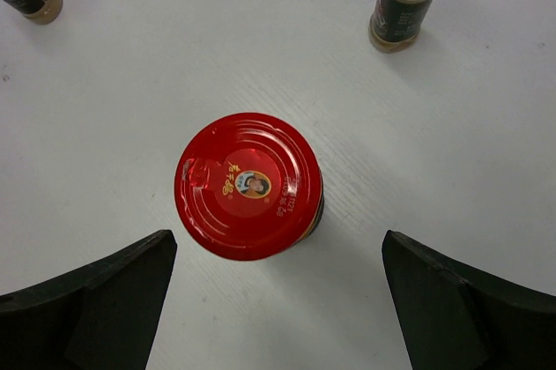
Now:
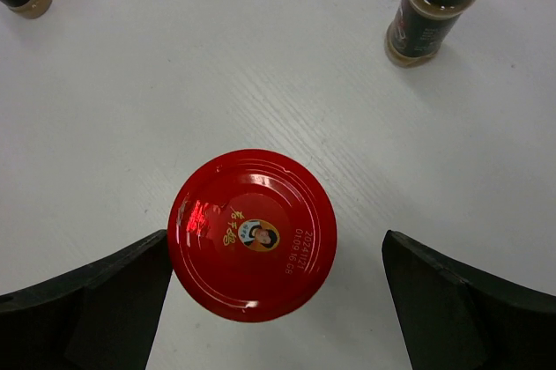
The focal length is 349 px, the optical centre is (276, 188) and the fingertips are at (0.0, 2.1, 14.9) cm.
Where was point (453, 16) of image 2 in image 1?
out of view
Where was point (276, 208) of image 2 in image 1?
[267, 160]
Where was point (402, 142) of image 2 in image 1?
[389, 122]
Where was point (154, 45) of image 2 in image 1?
[157, 43]
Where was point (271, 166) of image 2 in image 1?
[262, 126]
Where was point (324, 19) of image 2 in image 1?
[312, 12]
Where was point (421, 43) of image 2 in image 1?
[400, 28]
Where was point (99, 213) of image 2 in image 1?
[109, 199]
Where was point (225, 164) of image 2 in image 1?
[221, 126]
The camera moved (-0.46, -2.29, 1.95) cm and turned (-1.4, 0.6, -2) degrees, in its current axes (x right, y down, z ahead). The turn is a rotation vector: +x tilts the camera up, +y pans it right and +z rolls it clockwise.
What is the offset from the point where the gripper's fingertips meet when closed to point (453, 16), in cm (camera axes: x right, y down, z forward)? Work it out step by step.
Same point in image 1: out of view, so can't triangulate
Depth ≈ 19.4 cm
Right of the camera ≈ 10.0 cm
Down from the camera ≈ -9.8 cm
Offset = (right, down, depth) − fingertips = (10.0, -9.8, 19.4) − (0.0, 2.1, 14.9) = (10.0, -11.9, 4.5) cm
Between the fingers? no
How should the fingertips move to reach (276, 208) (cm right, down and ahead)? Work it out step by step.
Same point in image 1: (267, 160)
Lens distortion: small
Corrected for the turn = (267, 160) rotated by (1.4, -0.6, 2) degrees = (264, 151)
Disparity in y = 151 − 208 = -57 px
Pixels from centre = 151 − 188 = -37 px
Depth = (focal length × move down − pixels from centre × move ahead) / disparity = (349 × (-2.29) − (-37) × 1.95) / (-57) = (-799.21 − (-72.15)) / (-57) = -727.06 / (-57) = 12.8 cm
Right of the camera = (x − centre x) × depth / focal length = (276 − 276) × 12.8 / 349 = 0.0 cm
Down from the camera = (y − centre y) × depth / focal length = (208 − 188) × 12.8 / 349 = 0.7 cm
Offset = (right, down, depth) − fingertips = (0.0, 0.7, 12.8) − (0.0, 2.1, 14.9) = (0.0, -1.4, -2.1) cm
Between the fingers? no
